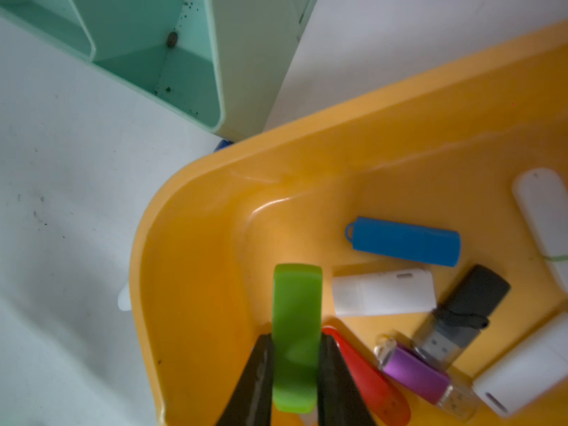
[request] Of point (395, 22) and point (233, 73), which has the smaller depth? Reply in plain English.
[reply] The nearer one is point (233, 73).
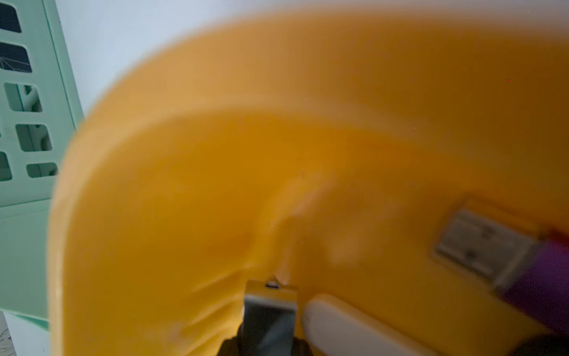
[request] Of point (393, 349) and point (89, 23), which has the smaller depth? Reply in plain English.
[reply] The nearer one is point (393, 349).
